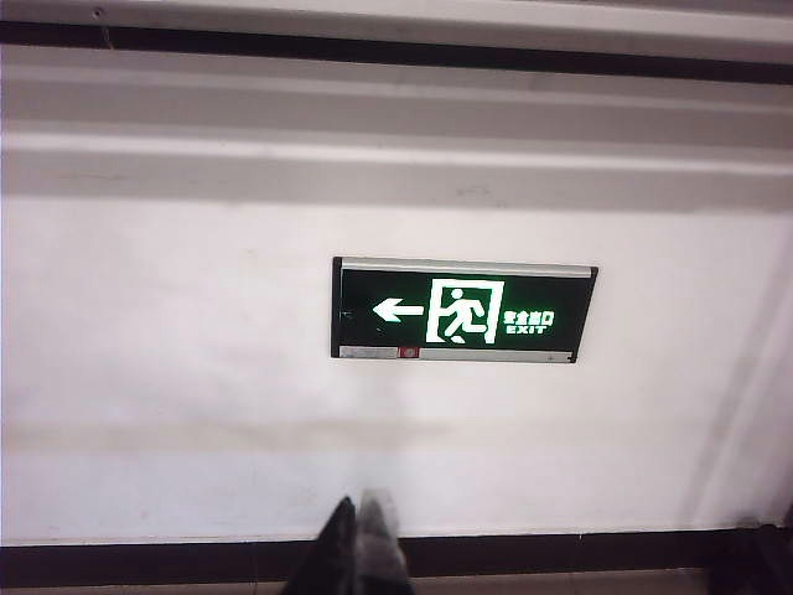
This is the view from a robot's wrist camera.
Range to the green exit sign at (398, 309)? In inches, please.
approx. 31.9 in
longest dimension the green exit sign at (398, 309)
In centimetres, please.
approx. 37.2 cm
